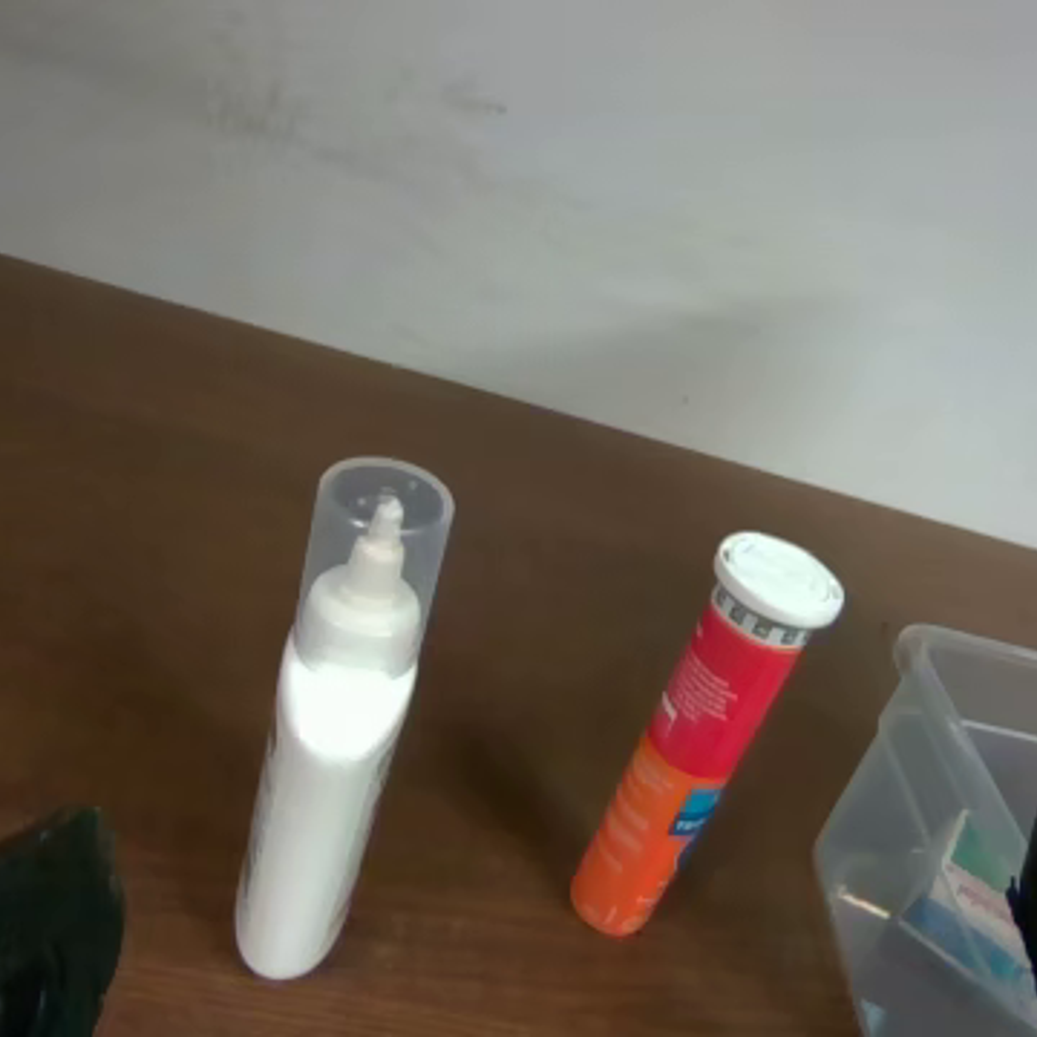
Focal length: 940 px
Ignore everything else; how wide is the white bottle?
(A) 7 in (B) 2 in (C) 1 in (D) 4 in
C
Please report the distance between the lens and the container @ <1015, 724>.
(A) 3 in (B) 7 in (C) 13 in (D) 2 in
C
